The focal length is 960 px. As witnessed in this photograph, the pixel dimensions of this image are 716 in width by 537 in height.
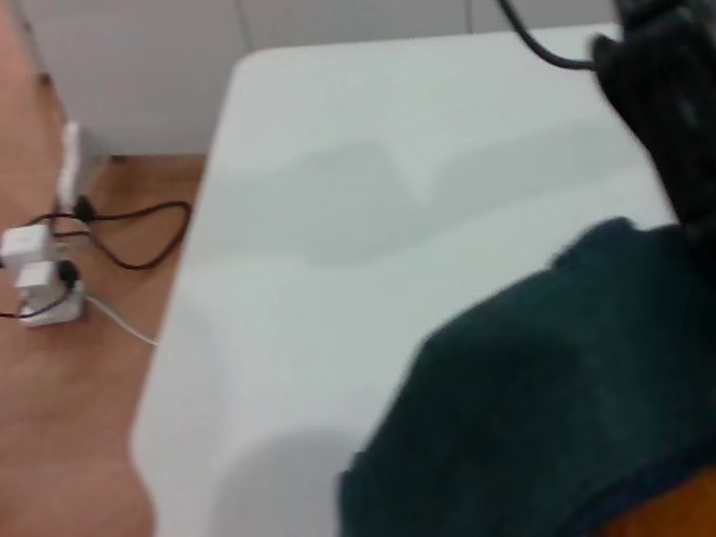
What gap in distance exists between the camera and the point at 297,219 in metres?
0.596

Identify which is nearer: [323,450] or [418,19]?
[323,450]

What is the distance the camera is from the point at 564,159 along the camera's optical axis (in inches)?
24.32

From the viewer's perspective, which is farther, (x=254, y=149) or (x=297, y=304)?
(x=254, y=149)

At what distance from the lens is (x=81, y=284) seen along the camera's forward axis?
164.5cm

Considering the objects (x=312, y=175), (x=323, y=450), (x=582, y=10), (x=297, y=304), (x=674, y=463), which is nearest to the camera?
(x=674, y=463)

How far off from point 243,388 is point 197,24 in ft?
4.213

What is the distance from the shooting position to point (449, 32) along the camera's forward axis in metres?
1.607

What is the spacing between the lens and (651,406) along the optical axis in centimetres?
24.6

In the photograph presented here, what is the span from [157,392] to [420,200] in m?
0.202

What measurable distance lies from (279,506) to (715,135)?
268mm

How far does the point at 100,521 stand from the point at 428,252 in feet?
3.054

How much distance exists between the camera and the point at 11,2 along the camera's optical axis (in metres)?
2.115

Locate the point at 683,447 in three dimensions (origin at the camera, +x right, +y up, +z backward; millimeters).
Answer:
(83, -46, -240)

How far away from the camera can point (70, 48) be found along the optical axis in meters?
1.746

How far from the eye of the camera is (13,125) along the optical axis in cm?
210.4

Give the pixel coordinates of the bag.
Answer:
[567,417]

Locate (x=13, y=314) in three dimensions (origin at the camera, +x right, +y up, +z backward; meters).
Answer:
(-0.574, -0.077, -1.657)
